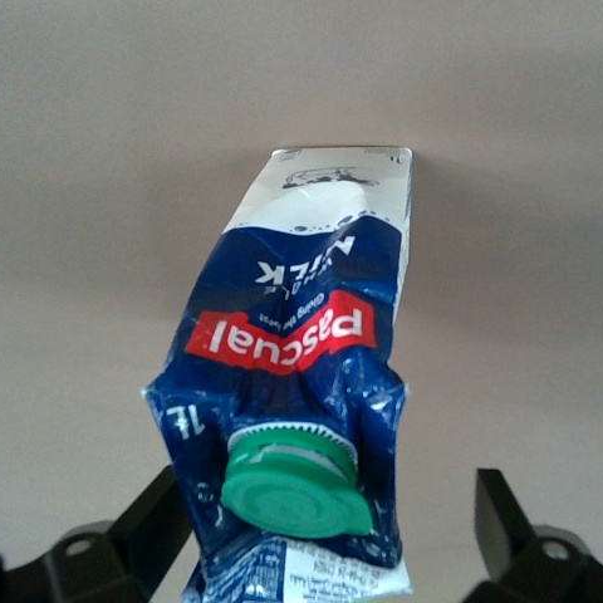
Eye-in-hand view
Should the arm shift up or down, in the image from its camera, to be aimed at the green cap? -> up
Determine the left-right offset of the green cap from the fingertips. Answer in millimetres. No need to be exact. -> 6 millimeters left
